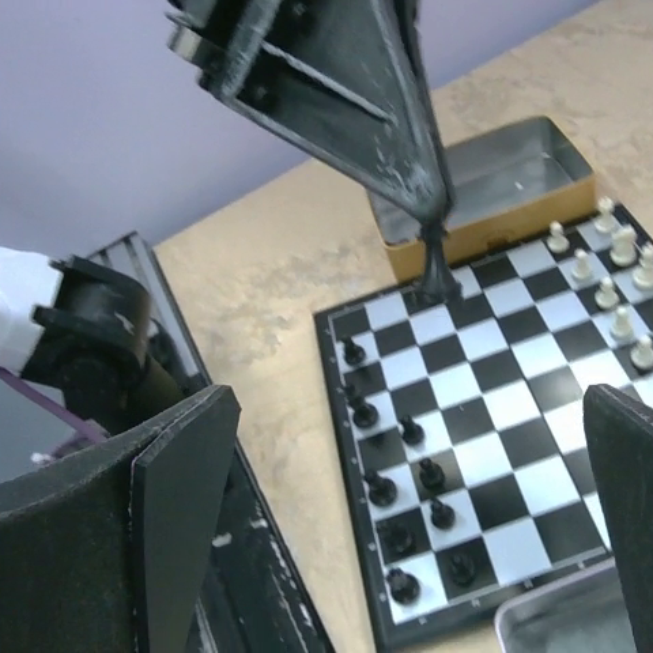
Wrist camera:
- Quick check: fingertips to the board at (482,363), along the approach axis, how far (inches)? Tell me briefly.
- Still 6.9 in.
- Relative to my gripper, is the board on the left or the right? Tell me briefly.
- I'm going with right.
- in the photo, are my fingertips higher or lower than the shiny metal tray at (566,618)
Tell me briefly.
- The fingertips are higher in the photo.
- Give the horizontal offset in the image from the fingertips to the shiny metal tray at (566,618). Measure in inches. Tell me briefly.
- That's 3.4 in right.
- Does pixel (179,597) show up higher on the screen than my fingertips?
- No.
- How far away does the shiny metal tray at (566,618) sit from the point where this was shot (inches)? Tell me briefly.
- 12.9 in.
